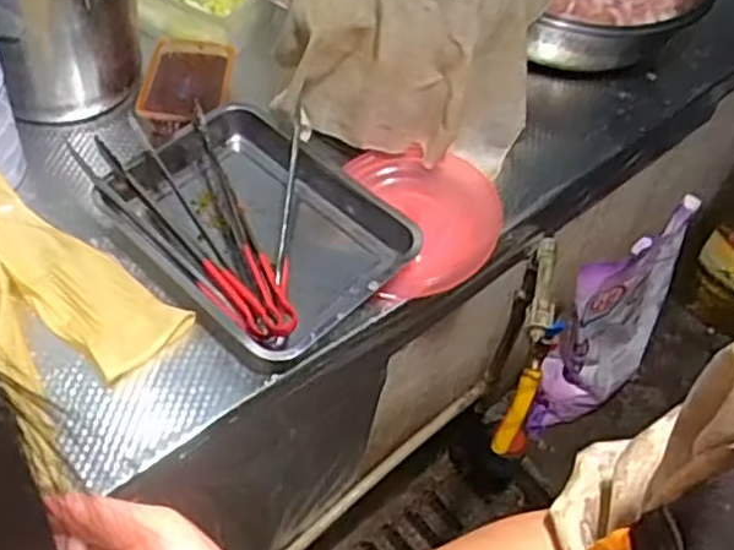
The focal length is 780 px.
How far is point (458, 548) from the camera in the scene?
39.1 cm

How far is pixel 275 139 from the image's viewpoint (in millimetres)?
1028

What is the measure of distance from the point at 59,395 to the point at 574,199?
705 millimetres

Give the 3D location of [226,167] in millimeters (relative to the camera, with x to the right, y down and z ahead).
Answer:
(-186, -142, 1024)

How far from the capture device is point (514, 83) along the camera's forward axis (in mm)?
971

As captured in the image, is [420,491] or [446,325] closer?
[446,325]

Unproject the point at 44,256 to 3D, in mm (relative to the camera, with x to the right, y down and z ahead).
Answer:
(-365, -21, 866)

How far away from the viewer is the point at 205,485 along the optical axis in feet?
2.998

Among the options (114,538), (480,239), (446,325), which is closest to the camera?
(114,538)

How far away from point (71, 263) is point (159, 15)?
16.98 inches

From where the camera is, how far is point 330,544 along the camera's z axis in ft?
4.780

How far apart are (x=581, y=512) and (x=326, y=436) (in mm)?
698

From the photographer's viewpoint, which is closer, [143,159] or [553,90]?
[143,159]

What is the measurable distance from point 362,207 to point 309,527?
0.570 m

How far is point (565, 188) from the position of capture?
1.040 m

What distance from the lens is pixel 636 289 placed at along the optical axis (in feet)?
4.443

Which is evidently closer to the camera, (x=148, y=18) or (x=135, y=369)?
(x=135, y=369)

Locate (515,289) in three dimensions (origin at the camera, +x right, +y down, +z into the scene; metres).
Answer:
(0.216, 0.021, 1.161)

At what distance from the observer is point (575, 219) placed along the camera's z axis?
1.145m

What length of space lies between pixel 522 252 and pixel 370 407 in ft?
0.986

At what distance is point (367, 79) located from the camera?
0.953 meters

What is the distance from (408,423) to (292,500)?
0.771ft

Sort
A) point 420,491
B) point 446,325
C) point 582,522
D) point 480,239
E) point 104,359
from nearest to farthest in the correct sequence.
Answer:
point 582,522
point 104,359
point 480,239
point 446,325
point 420,491
